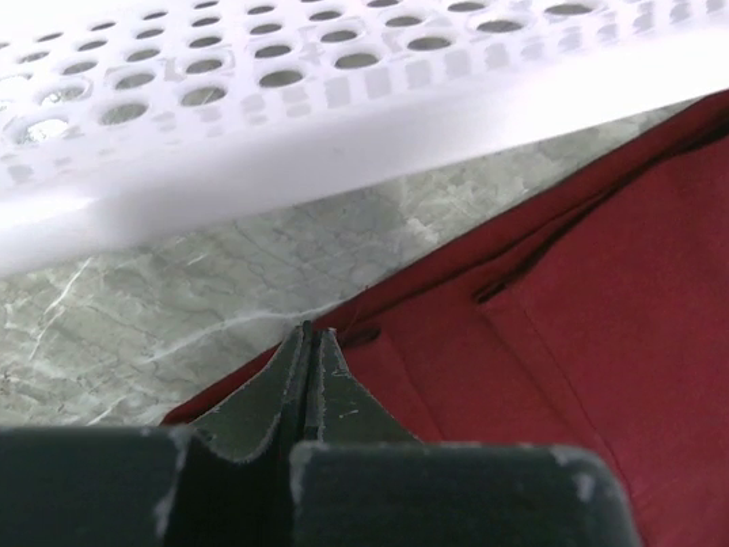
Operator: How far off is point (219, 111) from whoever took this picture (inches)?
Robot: about 2.7 in
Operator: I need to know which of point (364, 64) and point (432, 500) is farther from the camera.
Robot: point (364, 64)
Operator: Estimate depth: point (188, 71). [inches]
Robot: about 3.3 in
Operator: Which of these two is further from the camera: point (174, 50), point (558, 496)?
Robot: point (174, 50)
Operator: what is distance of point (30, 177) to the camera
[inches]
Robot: about 2.4 in
